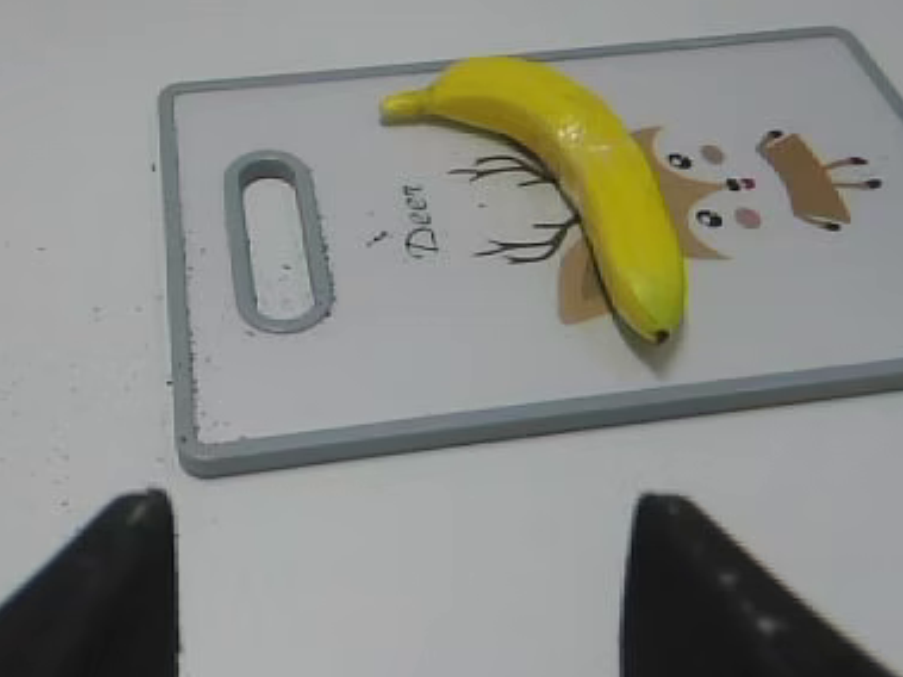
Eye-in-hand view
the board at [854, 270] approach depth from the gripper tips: 37 centimeters
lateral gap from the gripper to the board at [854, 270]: 20 centimeters right
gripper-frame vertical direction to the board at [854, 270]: down
